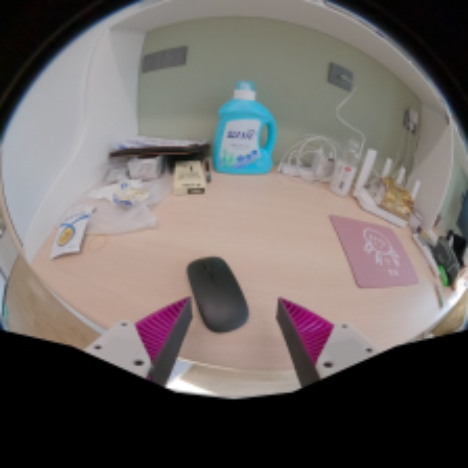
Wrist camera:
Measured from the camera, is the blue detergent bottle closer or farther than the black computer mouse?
farther
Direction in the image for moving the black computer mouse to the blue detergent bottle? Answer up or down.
up
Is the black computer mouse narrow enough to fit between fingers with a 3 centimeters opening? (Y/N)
N
